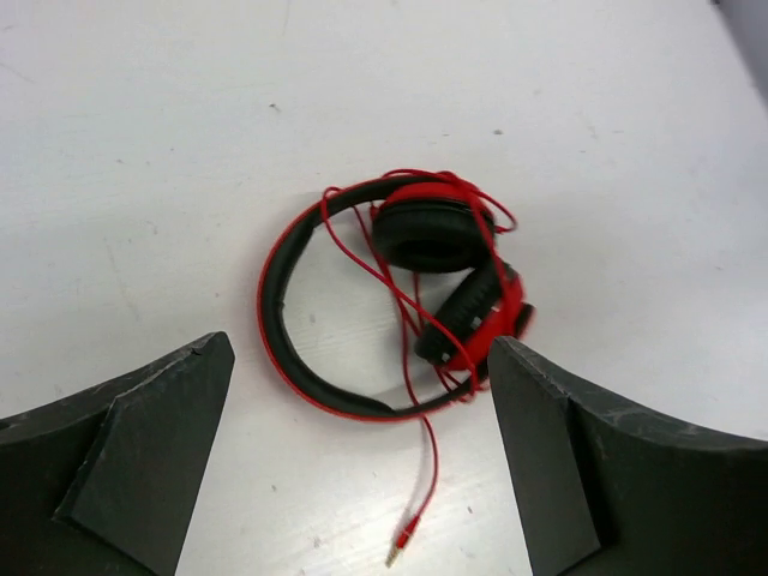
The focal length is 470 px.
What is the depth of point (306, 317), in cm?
34.7
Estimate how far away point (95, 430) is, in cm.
8.1
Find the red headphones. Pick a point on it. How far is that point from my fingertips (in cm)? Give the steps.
Where the fingertips would meet: pixel (358, 345), depth ~ 14.9 cm
Red headphones: pixel (433, 225), depth ~ 30.0 cm
Ahead = object depth - fingertip depth = 30.0 - 14.9 = 15.1 cm
Right of the fingertips ~ 4.3 cm
Down from the fingertips ~ -6.0 cm
Straight-line distance = sqrt(ahead**2 + right**2 + down**2) = sqrt(15.1**2 + 4.3**2 + (-6.0)**2) = 16.8 cm
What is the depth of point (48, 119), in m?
0.333
